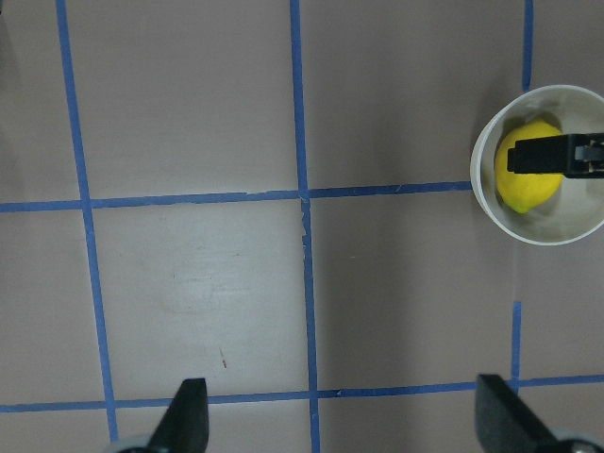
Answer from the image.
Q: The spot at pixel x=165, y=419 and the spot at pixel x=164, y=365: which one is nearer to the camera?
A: The spot at pixel x=165, y=419.
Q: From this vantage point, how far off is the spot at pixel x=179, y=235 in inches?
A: 19.0 inches.
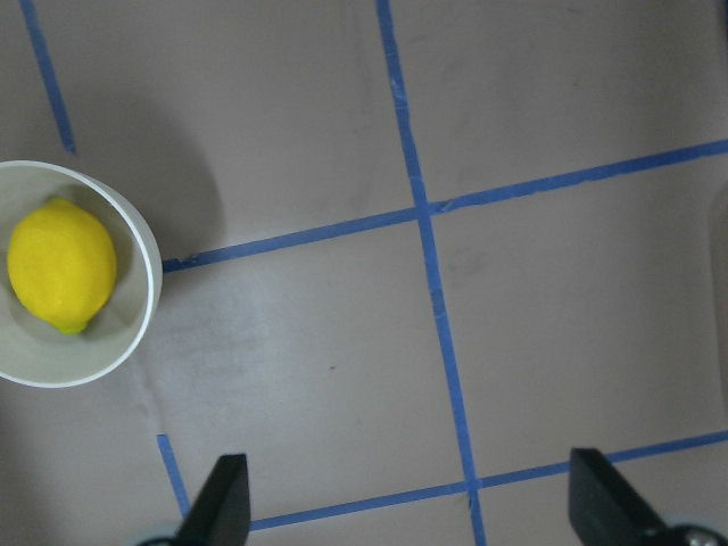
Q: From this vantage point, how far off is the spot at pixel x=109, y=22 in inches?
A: 14.5 inches.
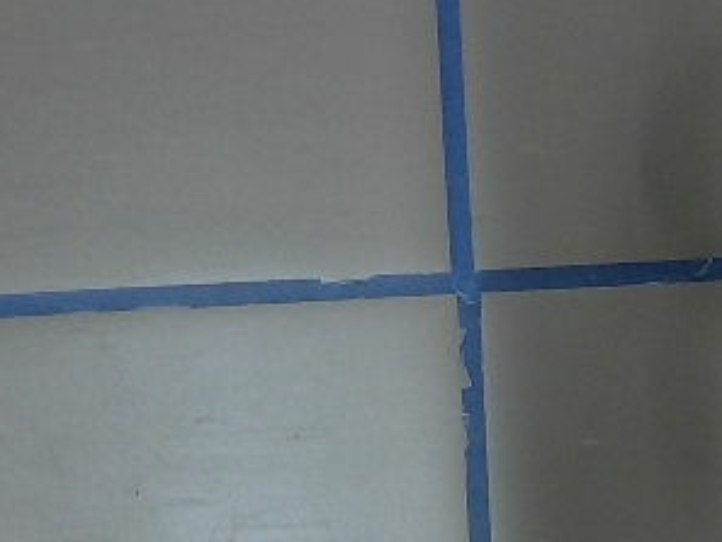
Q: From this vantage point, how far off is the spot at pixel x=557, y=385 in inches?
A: 19.1 inches.
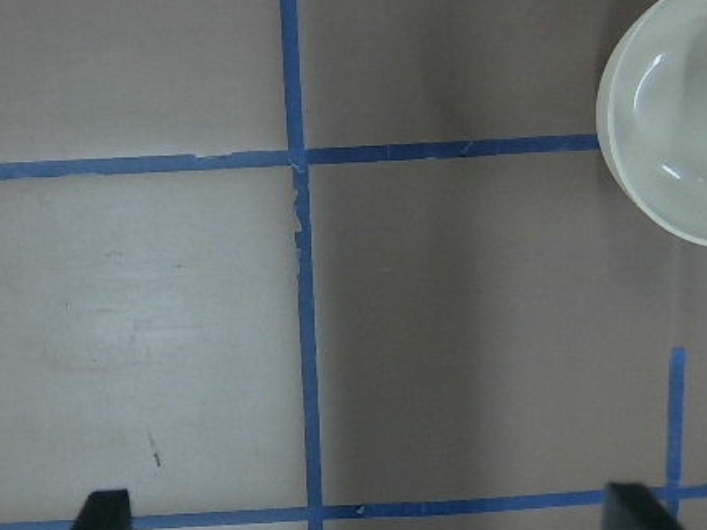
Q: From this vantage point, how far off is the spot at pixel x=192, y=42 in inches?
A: 17.5 inches.
